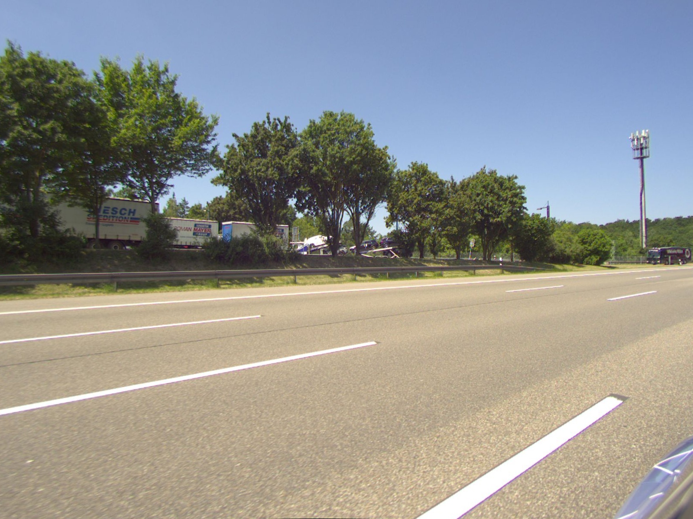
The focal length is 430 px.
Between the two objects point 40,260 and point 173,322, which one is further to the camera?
point 40,260

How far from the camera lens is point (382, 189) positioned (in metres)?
31.7

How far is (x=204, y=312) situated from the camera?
33.9ft

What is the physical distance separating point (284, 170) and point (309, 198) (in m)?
7.03

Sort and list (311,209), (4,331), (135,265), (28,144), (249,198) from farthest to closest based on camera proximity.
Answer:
1. (311,209)
2. (249,198)
3. (135,265)
4. (28,144)
5. (4,331)

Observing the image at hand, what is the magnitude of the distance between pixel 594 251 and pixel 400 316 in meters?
66.8

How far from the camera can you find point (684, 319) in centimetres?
1063

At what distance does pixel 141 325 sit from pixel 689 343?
10.00 m

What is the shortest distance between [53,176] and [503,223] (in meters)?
39.0

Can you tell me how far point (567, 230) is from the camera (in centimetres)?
5866

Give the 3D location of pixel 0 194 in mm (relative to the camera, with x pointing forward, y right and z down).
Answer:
(21113, -17799, -3207)

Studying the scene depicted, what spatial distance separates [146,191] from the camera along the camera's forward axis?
2421 cm

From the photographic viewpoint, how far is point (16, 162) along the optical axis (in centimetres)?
1796

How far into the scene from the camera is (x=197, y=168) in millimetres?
24083

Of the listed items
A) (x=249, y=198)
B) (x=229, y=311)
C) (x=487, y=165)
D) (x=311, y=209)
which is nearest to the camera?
(x=229, y=311)

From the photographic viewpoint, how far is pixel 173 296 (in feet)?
45.1

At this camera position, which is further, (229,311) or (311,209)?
(311,209)

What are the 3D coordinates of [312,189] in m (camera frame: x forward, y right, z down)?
(33.00, -2.64, -5.23)

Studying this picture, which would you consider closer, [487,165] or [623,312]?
[623,312]

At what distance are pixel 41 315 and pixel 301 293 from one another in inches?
322

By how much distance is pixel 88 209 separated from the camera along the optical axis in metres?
24.1

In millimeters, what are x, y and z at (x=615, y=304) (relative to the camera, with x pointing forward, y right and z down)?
(13495, 8108, 1310)

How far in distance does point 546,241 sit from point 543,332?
47.2 m
